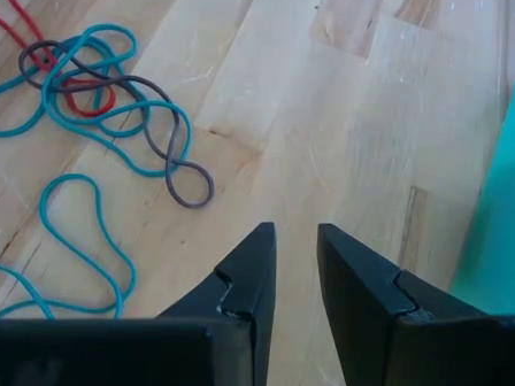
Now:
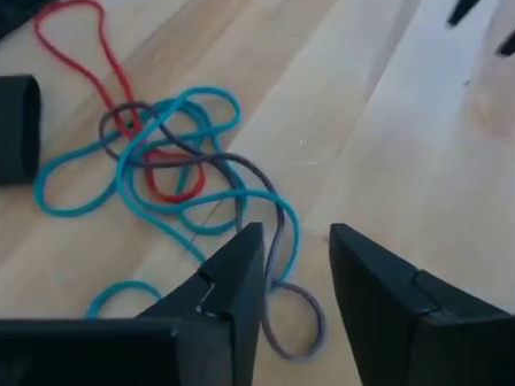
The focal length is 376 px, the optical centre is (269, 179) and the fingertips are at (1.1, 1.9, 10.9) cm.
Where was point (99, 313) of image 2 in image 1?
[48, 201]
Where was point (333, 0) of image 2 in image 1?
out of view
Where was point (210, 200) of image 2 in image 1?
[122, 112]
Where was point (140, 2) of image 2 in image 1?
out of view
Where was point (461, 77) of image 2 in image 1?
[313, 3]
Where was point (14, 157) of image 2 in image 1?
out of view
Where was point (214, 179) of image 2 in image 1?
[122, 96]
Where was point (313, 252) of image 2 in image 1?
[202, 140]
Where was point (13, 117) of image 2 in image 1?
out of view
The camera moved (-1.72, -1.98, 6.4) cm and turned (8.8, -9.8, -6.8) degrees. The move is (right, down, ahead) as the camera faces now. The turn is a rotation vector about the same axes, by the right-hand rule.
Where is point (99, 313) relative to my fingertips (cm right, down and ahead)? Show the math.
Match in image 1: (48, 201)
Lens distortion: small
Corrected for the turn = (48, 201) rotated by (-8.8, 9.8, 6.8) degrees = (121, 235)
Parallax in y = 235 - 313 = -78 px
Pixels from centre = 235 - 179 = 56 px
Depth = (focal length × move down - pixels from centre × move ahead) / parallax = (376 × (-1.98) - 56 × 6.4) / (-78) = (-744.48 - 358.4) / (-78) = -1102.88 / (-78) = 14.1 cm
Right of the camera = (x - centre x) × depth / focal length = (99 - 269) × 14.1 / 376 = -6.4 cm
Down from the camera = (y - centre y) × depth / focal length = (313 - 179) × 14.1 / 376 = 5.0 cm
From the fingertips = (right, down, depth) - fingertips = (-6.4, 5.0, 14.1) - (1.1, 1.9, 10.9) = (-7.5, 3.1, 3.2) cm
Between the fingers? no
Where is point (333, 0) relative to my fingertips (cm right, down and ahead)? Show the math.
Match in image 1: out of view, so can't triangulate
Depth ≈ 23.3 cm
Right of the camera = (x - centre x) × depth / focal length = (333 - 269) × 23.3 / 376 = 4.0 cm
Down from the camera = (y - centre y) × depth / focal length = (0 - 179) × 23.3 / 376 = -11.1 cm
From the fingertips = (right, down, depth) - fingertips = (4.0, -11.1, 23.3) - (1.1, 1.9, 10.9) = (2.9, -13.0, 12.4) cm
Between the fingers? no
